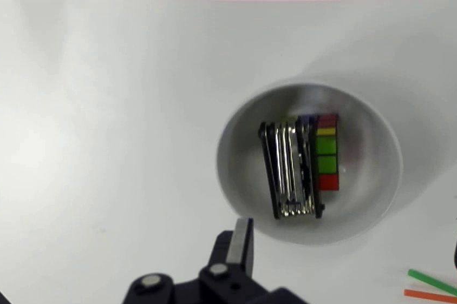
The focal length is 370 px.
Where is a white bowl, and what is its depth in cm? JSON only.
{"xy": [370, 158], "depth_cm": 35.3}
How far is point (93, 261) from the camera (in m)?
0.520
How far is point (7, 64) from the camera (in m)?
0.385
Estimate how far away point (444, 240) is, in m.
0.416
